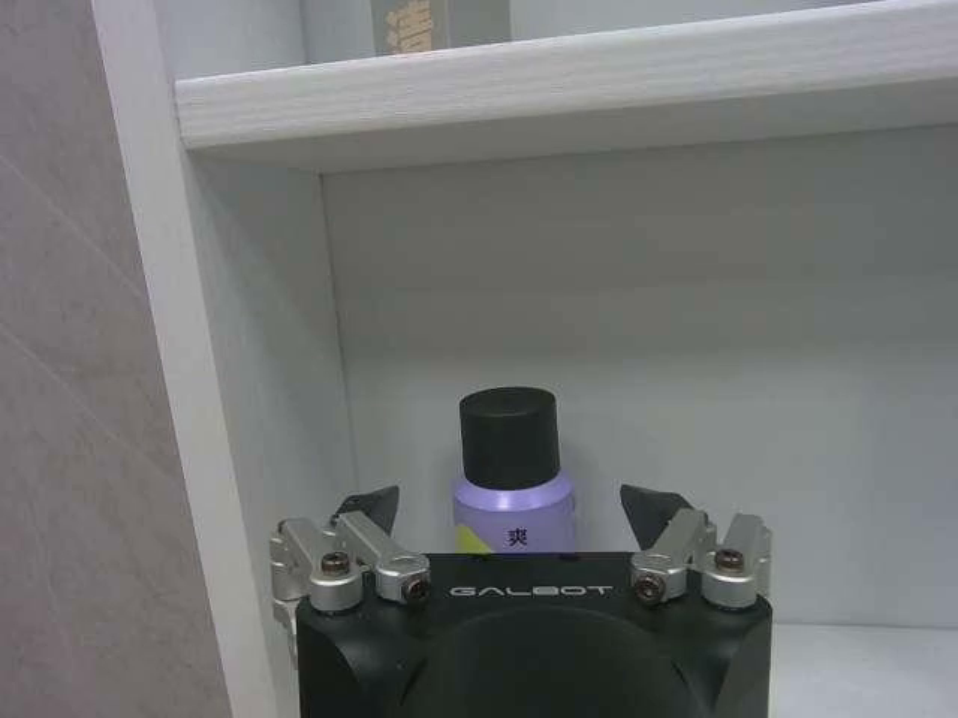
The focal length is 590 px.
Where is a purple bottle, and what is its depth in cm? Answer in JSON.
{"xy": [514, 504], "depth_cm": 19.4}
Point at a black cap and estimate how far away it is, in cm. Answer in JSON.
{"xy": [511, 434], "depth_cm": 19.3}
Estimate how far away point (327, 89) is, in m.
0.148
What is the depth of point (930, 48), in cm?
12.9
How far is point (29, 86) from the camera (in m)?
0.261
